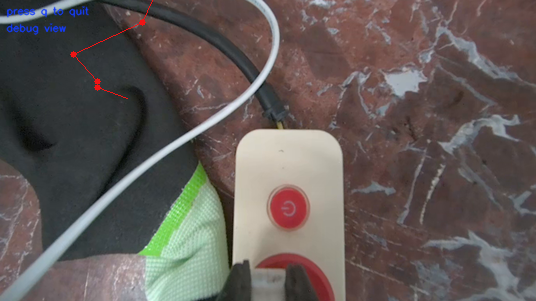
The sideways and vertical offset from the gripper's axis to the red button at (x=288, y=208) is 0.009 metres to the right and 0.011 metres up.
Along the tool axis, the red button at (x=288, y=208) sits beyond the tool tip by 0.020 metres.
